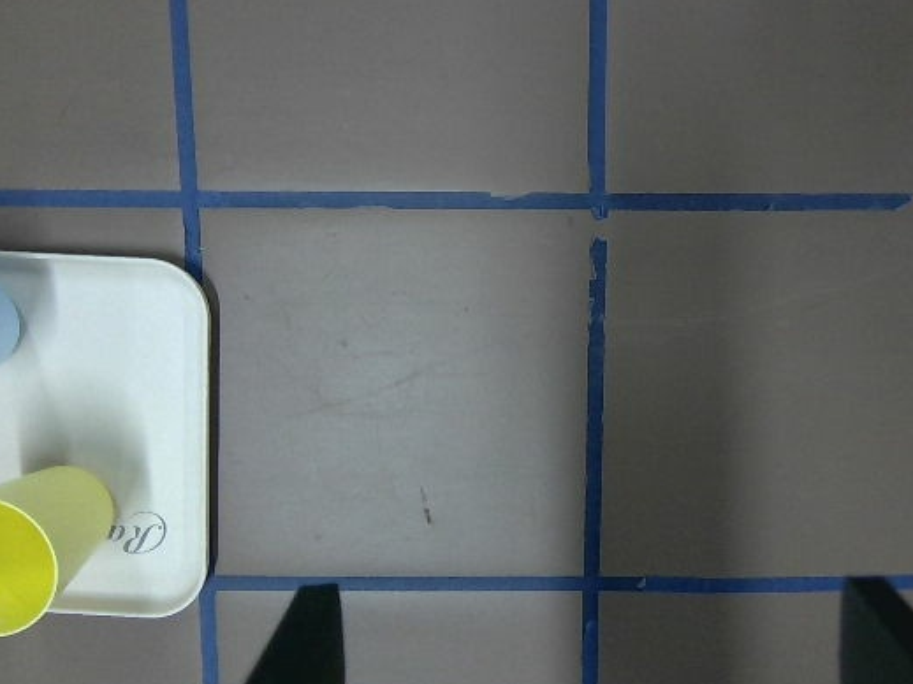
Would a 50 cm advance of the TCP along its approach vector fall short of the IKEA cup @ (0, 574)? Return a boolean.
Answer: False
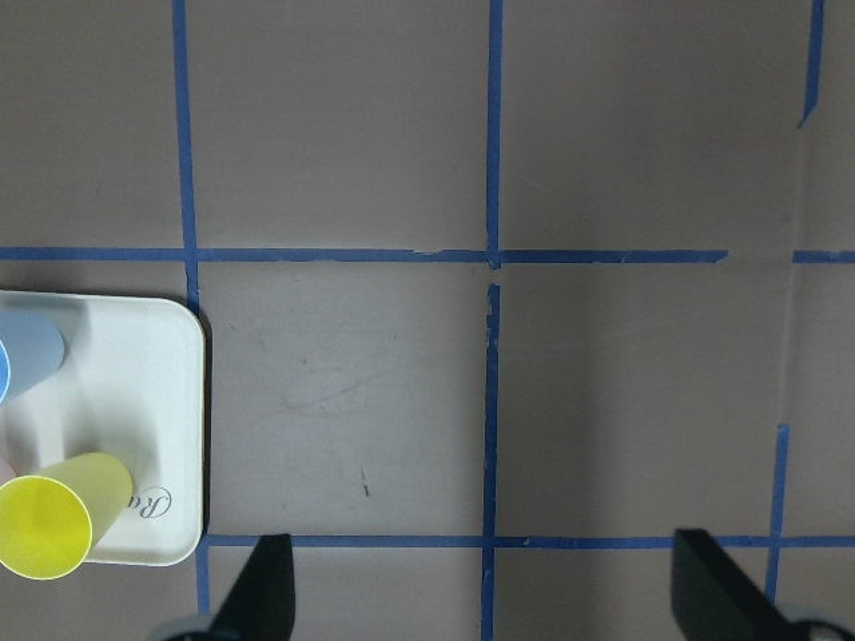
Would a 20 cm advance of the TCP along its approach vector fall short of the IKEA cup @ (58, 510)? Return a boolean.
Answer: True
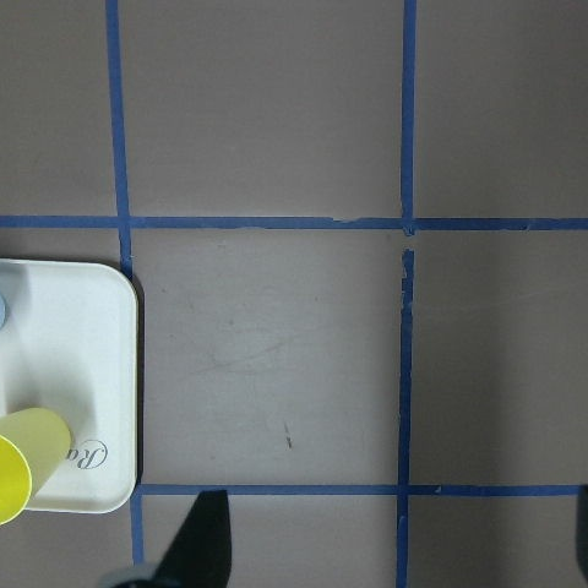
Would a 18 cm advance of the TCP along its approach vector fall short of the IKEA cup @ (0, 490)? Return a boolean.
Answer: True
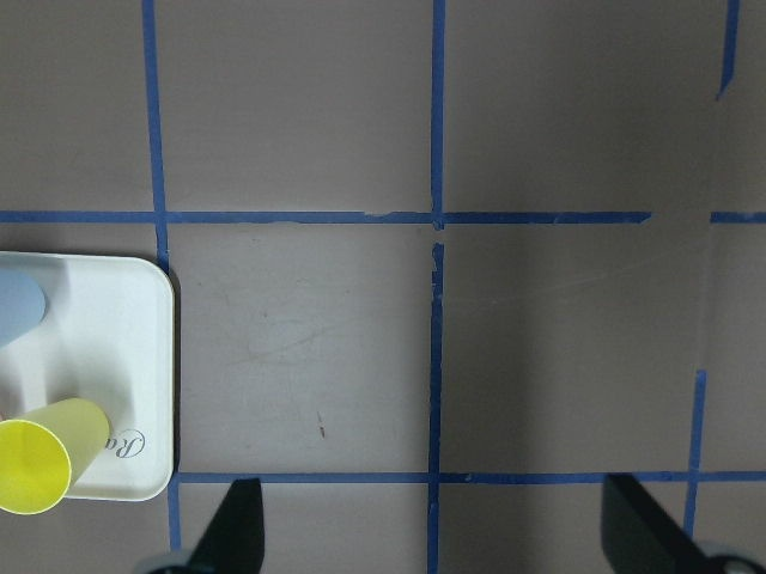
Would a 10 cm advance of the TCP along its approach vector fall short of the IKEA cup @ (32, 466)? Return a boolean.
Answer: True
